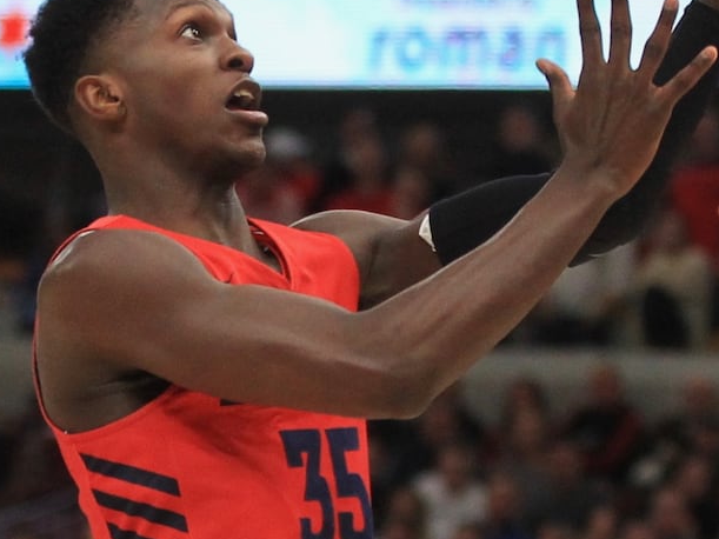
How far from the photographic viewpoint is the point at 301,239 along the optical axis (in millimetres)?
3801

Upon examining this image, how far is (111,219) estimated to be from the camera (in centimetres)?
349

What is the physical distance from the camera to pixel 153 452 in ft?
11.0

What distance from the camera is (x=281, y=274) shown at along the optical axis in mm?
3637

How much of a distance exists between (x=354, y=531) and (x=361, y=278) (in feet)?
1.90

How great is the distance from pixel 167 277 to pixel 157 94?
436mm

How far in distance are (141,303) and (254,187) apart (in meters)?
12.1

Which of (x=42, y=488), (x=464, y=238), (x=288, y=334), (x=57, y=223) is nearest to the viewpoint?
(x=288, y=334)

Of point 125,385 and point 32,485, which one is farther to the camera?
point 32,485

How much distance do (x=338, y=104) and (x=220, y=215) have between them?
12393 millimetres

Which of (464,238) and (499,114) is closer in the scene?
(464,238)

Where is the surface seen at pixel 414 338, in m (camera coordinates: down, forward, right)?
(0.09, 3.10, 0.07)

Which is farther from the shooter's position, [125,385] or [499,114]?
[499,114]

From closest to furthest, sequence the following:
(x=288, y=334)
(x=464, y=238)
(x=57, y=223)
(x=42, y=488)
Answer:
(x=288, y=334)
(x=464, y=238)
(x=42, y=488)
(x=57, y=223)

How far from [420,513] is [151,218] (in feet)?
28.4

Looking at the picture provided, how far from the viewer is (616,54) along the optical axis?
321 cm

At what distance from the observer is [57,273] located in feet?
11.0

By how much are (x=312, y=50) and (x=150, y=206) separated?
40.8 ft

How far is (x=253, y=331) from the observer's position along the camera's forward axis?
125 inches

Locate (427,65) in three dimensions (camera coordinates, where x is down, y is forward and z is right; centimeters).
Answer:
(-138, 1559, 46)

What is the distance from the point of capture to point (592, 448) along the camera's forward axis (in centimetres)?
1269

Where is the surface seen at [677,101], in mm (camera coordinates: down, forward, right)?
(-241, 3314, 457)

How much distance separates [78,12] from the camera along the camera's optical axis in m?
3.69
